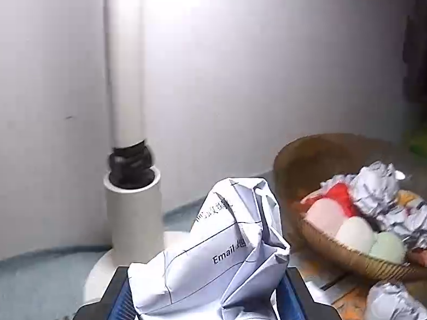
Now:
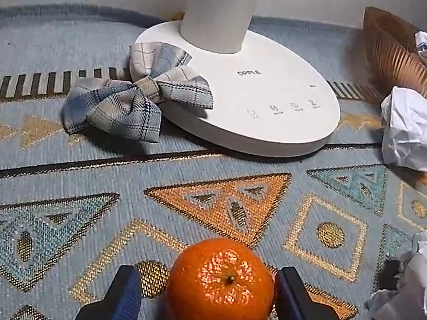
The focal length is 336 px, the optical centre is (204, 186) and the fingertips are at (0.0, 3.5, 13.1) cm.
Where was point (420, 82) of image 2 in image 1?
[321, 242]
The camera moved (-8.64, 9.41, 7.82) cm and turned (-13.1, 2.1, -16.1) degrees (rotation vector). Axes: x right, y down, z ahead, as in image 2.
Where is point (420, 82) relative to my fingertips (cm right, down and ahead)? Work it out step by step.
Match in image 1: (321, 242)
Lens distortion: too large to triangulate
Estimated depth ≈ 22.0 cm
Right of the camera ≈ 17.4 cm
Down from the camera ≈ -8.4 cm
Offset = (right, down, depth) − fingertips = (17.4, -8.4, 22.0) − (0.0, 3.5, 13.1) = (17.4, -11.9, 8.9) cm
Would the fingertips close on that exact spot? no
